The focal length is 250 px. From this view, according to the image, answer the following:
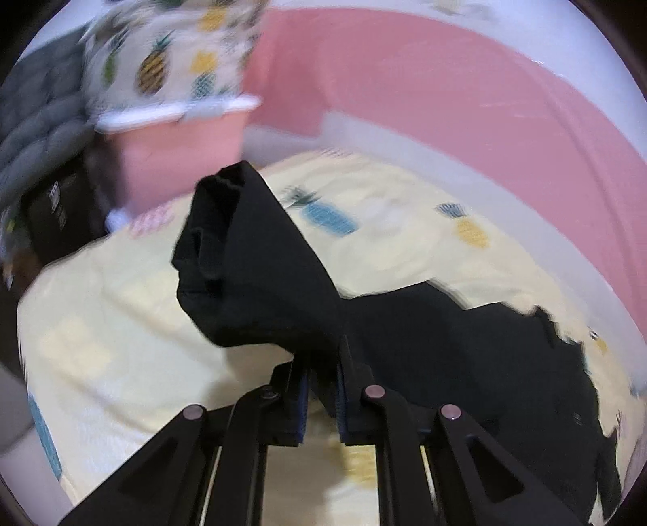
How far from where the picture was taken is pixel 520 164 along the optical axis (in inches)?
18.68

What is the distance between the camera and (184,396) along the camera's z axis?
0.600ft

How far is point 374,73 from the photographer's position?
0.574 meters

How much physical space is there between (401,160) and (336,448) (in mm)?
765

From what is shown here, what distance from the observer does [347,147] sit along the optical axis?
0.767 metres

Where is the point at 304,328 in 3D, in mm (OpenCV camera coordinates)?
(-6, 20, 101)

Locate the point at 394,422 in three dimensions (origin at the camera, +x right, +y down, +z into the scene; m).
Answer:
(0.021, 0.041, 0.061)

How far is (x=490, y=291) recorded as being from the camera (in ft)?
1.386

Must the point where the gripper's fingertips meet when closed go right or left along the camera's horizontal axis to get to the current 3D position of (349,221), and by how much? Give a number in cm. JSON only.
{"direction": "right", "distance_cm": 5.6}

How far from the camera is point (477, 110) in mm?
473

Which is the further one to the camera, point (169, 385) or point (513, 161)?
point (513, 161)

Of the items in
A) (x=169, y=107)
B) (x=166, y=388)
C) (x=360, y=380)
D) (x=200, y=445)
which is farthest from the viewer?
(x=169, y=107)

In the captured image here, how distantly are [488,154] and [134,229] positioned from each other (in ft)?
2.774

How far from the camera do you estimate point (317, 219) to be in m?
0.431

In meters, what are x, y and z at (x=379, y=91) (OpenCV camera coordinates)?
(0.185, -0.584, 0.603)

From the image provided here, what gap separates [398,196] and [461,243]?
0.192 m

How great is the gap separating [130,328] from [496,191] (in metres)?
0.858

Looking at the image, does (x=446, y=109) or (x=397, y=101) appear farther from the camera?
(x=397, y=101)

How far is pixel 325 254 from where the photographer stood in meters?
0.369

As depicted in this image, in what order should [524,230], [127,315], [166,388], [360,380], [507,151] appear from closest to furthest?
[360,380] < [166,388] < [127,315] < [507,151] < [524,230]

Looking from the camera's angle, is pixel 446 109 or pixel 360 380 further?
pixel 446 109

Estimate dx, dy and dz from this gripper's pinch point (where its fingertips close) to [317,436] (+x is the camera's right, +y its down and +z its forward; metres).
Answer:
(-0.002, 0.104, 0.058)

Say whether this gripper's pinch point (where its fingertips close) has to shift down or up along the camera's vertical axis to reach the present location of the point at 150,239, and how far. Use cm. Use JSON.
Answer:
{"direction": "up", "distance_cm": 9.2}

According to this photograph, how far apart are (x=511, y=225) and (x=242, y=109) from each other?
804 millimetres

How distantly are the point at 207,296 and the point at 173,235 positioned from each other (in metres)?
0.287

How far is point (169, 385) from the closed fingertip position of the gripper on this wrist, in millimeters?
164

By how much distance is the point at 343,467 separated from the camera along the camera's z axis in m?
0.173
